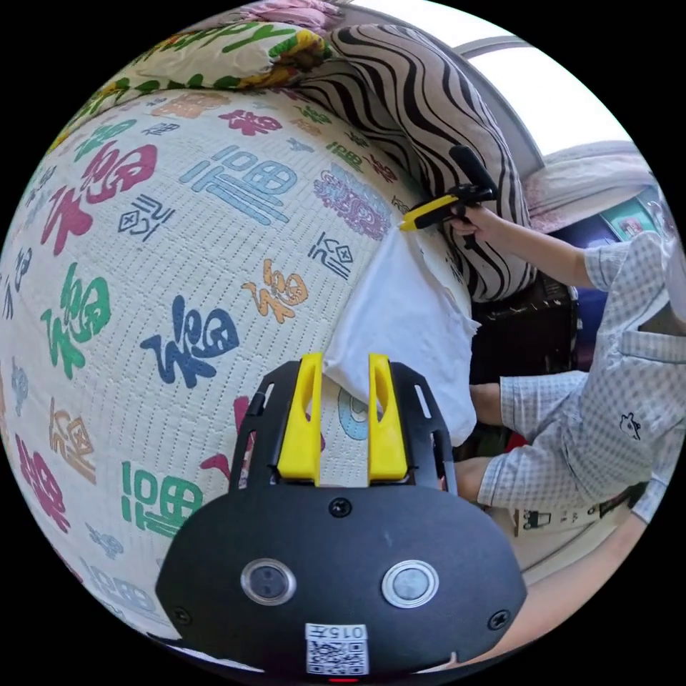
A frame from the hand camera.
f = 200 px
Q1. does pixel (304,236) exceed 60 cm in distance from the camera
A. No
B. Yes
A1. A

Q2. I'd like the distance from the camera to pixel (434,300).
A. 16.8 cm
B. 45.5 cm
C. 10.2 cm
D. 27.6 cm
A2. B

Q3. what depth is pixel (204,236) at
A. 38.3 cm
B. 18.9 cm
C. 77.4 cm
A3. B

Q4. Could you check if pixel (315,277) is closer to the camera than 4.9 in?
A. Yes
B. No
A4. B

